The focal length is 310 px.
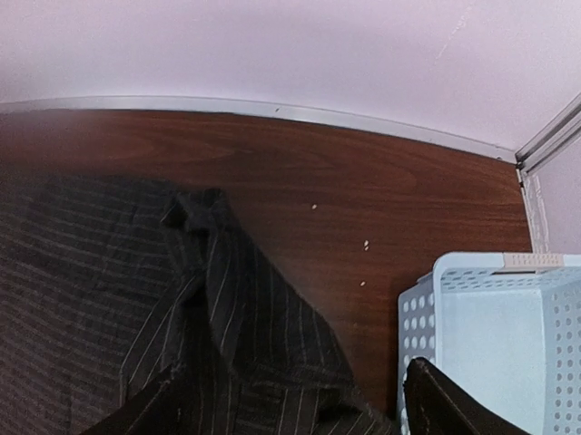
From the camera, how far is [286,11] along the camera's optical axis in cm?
23.1

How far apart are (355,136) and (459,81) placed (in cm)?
13.3

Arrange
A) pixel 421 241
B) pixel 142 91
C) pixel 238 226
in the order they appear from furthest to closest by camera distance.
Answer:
pixel 142 91
pixel 421 241
pixel 238 226

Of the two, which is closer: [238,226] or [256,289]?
[256,289]

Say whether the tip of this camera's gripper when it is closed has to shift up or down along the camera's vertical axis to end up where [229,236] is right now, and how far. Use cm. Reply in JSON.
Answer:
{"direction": "up", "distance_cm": 3.9}

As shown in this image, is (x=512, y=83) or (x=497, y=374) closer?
(x=497, y=374)

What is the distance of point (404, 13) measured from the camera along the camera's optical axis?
21.7cm

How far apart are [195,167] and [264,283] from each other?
138 mm

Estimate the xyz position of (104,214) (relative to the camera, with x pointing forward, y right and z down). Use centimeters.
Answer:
(25.8, -18.3, -0.1)

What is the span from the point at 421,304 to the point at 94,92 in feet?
1.41

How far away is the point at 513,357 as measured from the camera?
239 mm

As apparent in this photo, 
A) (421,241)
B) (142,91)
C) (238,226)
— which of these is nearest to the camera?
(238,226)

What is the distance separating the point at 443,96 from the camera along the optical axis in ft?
0.98

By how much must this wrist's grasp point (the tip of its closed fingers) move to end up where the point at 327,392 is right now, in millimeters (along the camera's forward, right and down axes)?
(101, 21, 71)

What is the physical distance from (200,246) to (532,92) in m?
0.39

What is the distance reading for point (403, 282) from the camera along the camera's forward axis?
10.39 inches

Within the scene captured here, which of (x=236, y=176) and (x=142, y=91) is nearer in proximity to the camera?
(x=236, y=176)

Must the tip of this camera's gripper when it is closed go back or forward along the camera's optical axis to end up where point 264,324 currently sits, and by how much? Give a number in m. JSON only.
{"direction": "forward", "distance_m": 0.115}

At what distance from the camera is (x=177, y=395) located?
0.08m

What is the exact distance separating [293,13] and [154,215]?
0.22 meters

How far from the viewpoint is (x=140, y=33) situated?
0.25 meters

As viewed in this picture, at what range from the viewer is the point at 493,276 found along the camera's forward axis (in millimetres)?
220

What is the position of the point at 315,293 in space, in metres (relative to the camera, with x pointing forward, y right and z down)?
(0.253, 0.017, 0.065)

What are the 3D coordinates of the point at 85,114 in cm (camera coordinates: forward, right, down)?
(30.5, -25.8, -12.5)

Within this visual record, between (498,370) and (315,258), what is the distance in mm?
222

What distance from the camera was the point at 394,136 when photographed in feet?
1.08

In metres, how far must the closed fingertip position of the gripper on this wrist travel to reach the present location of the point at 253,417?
0.14
